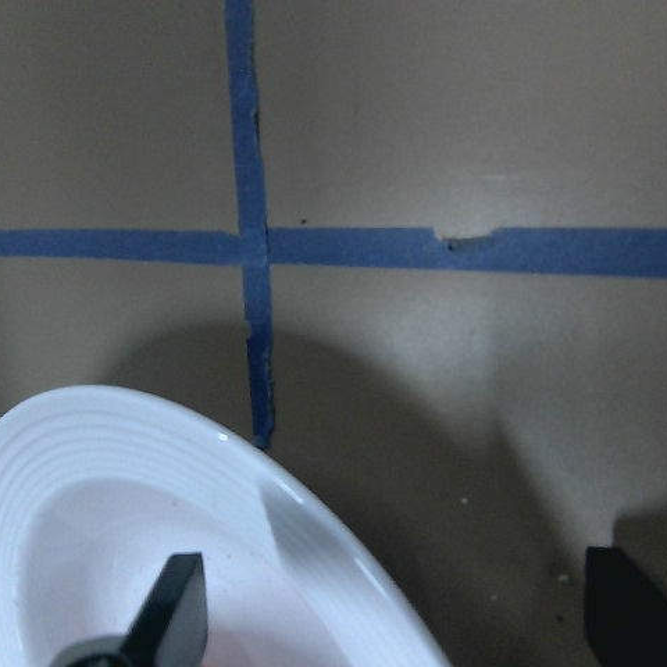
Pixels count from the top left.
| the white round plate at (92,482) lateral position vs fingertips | Left 9 cm |
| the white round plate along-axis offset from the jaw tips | 4 cm |
